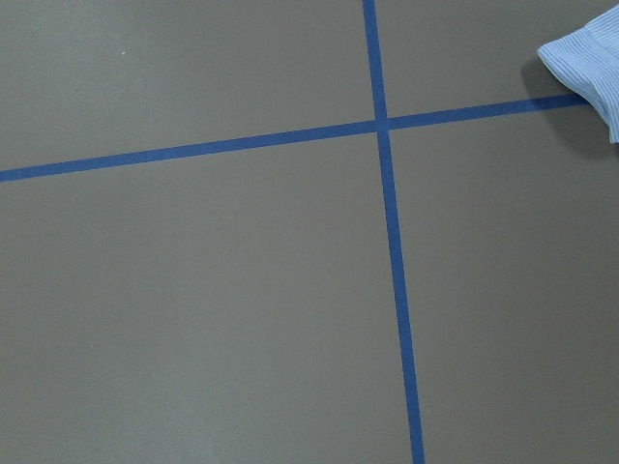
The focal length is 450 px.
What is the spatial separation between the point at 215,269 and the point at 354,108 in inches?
7.11

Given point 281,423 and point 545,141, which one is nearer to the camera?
point 545,141

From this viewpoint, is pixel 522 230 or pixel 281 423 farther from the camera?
pixel 281 423

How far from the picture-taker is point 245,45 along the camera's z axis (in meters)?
0.39

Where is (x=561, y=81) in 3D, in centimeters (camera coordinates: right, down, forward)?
(19.3, -11.8, 34.5)

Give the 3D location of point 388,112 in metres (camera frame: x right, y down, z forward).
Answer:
(0.065, -0.101, 0.372)

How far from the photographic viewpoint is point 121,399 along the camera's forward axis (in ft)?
1.31

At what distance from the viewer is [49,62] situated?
1.327ft

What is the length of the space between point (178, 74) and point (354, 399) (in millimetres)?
317

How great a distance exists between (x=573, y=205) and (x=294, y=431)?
29.4 centimetres

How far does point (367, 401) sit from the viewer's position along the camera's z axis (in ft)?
1.24

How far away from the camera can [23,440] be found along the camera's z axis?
1.346 ft

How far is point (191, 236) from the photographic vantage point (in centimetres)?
39.2

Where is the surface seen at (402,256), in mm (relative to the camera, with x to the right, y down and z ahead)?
(77, 18, 372)

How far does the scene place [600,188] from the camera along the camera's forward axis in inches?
13.95

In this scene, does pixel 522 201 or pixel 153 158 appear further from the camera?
pixel 153 158

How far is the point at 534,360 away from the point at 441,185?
15.9cm

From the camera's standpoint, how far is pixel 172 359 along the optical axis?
1.295ft

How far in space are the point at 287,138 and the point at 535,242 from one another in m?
0.22

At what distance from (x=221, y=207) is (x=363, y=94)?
0.15 m

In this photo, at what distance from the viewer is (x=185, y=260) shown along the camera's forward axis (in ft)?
1.29
